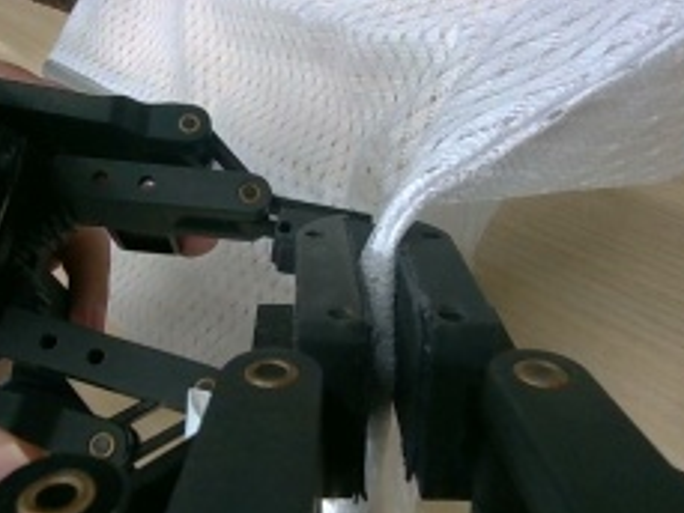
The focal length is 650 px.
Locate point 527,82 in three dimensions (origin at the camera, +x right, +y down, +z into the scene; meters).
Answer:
(0.029, -0.027, 0.102)

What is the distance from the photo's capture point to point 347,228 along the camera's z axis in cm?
11.6

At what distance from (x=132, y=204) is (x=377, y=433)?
0.285 feet

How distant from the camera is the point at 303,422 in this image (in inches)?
2.44

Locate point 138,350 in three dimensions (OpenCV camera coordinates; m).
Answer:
(-0.043, 0.020, 0.135)

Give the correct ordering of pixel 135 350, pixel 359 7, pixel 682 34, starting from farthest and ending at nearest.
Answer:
1. pixel 359 7
2. pixel 135 350
3. pixel 682 34

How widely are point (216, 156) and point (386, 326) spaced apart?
0.278ft

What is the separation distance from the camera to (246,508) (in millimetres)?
52

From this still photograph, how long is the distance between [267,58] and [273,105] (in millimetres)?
23

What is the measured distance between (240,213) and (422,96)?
9.2 cm

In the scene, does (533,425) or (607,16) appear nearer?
(533,425)

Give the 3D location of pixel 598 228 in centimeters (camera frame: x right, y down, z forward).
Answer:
(6.9, -0.8, 17.7)

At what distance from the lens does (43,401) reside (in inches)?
5.14

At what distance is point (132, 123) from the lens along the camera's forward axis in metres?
0.151

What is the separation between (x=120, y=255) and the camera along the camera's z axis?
11.37 inches

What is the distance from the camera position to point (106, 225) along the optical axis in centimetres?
15.8

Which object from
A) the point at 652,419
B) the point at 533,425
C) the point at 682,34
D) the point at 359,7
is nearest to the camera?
the point at 533,425

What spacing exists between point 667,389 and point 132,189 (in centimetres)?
13.6

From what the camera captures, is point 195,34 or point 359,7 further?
point 195,34

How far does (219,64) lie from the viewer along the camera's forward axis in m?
0.278

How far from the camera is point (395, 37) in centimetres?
22.1

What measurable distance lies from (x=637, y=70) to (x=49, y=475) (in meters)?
0.094
